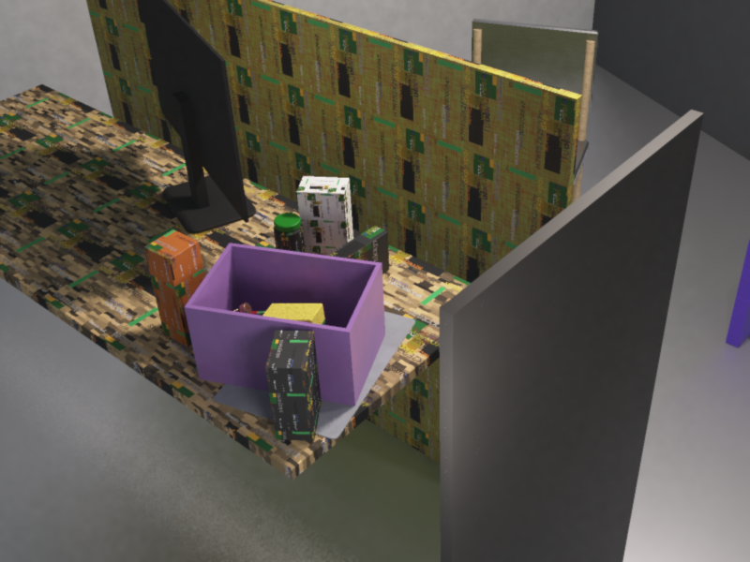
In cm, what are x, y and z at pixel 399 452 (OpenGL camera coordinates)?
(7.3, -50.5, -280.4)

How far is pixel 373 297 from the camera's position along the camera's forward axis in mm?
1707

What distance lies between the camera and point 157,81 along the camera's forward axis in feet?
7.594

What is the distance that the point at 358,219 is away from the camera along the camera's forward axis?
2.463m

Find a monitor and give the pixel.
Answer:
(197, 120)

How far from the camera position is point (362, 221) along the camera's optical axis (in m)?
2.456

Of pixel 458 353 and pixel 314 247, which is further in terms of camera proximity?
pixel 314 247

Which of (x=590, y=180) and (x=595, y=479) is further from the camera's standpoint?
(x=590, y=180)

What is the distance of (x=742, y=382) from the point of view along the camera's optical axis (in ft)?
9.759

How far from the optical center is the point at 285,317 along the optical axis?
5.487 feet

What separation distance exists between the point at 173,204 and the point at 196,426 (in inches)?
36.98

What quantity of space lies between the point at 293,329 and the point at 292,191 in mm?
1043

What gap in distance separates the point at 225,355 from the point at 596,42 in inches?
76.18

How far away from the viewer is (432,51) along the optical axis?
2025mm

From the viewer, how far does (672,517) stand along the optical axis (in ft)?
8.444

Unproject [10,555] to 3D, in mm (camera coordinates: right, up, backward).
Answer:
(-981, -741, -2570)

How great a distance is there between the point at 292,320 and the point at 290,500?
1.205 m

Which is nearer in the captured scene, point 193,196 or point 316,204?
point 316,204
